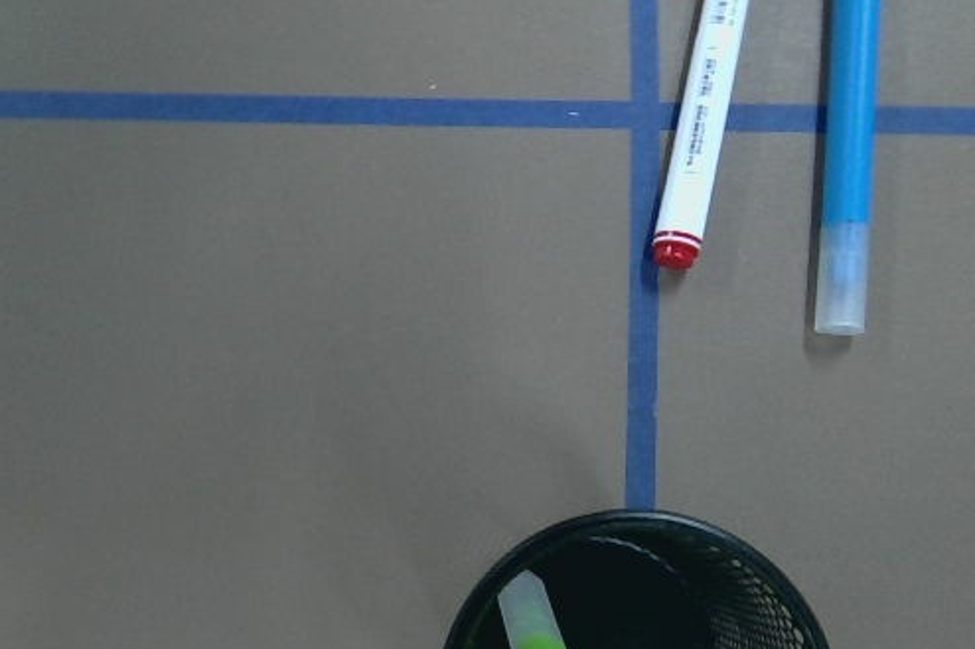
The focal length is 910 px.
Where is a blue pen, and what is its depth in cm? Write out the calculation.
Pixel: (853, 24)
Edges: (825, 156), (872, 158)
Apparent size = √((872 − 825)² + (158 − 156)²) = 47 px
Physical size ≈ 1.5 cm
Distance = focal length × physical size / apparent size = 910 × 1.5 / 47 = 29.0 cm
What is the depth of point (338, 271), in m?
0.31
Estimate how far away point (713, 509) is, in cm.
30.2
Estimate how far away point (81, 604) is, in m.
0.30
